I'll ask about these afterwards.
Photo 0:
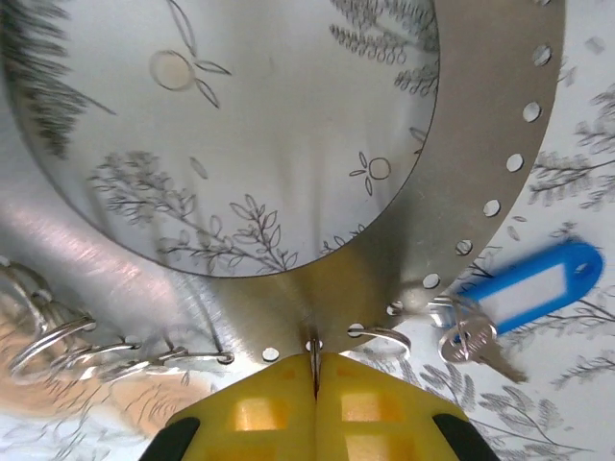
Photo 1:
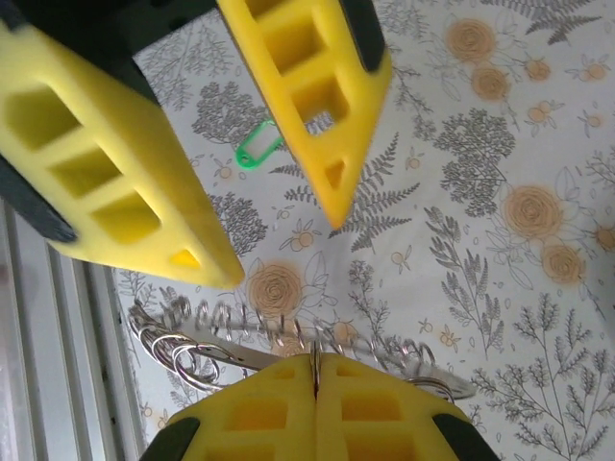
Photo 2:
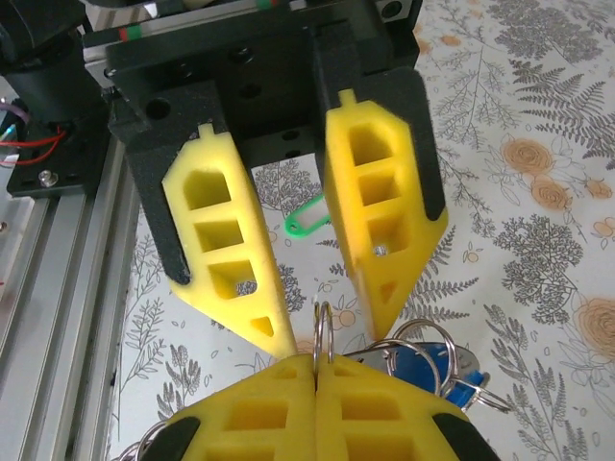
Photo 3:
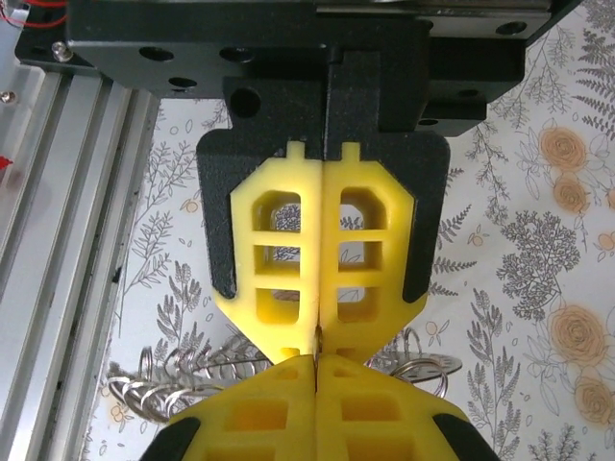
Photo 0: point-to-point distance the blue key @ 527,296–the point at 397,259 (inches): 2
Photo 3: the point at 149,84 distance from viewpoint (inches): 4
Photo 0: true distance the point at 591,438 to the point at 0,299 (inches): 8
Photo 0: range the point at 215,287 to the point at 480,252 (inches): 3
